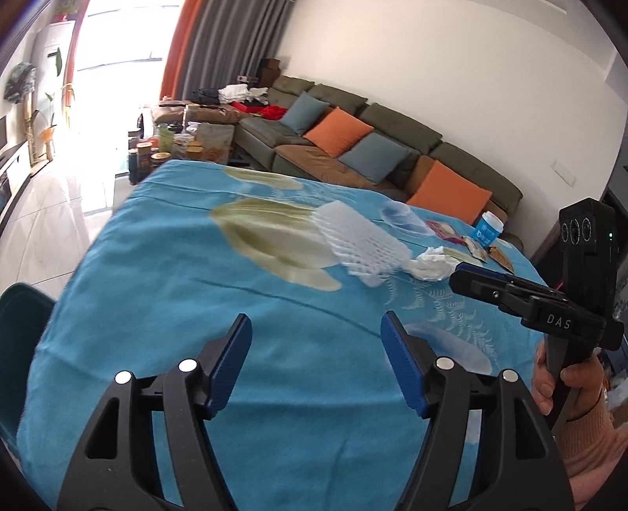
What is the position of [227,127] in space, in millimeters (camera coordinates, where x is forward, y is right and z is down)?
(899, -388, -553)

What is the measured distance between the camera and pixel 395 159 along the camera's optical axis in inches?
57.55

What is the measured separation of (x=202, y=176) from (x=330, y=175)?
1.15m

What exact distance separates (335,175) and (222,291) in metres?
1.30

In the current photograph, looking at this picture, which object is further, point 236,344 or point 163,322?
point 163,322

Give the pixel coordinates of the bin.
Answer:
(17, 314)

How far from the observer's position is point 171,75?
2064 mm

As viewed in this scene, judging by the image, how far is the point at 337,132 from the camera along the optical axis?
1697mm

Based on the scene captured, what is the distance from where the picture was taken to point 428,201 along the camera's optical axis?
4.325ft

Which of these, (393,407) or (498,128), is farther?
(498,128)

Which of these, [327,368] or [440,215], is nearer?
[327,368]

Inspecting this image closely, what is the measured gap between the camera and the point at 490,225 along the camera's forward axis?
41.7 cm

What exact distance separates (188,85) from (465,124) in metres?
3.25

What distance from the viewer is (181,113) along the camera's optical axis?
5.159 ft

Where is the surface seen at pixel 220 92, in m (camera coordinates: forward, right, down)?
(2.204, -1.116, -1.895)

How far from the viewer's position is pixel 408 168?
4.888 ft

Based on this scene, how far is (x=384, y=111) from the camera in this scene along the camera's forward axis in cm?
166.1

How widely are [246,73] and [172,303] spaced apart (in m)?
3.77

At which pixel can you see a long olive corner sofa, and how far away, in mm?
[392, 125], 1606 mm

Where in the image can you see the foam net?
[361, 244]
